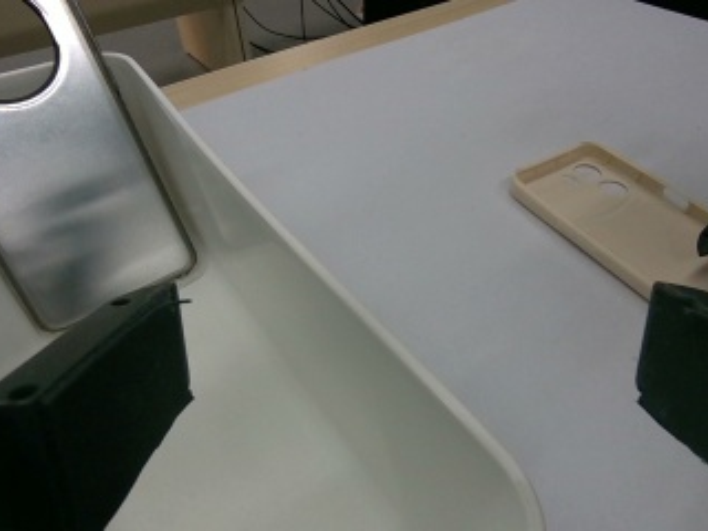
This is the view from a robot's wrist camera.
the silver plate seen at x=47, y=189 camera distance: 8.9 inches
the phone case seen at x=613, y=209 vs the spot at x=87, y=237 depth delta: 2.4 inches
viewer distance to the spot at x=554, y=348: 8.8 inches
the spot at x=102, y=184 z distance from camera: 9.3 inches
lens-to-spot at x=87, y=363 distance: 2.7 inches
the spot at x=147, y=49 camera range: 83.7 inches
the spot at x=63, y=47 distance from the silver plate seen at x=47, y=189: 2.6 inches
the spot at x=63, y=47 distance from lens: 9.0 inches
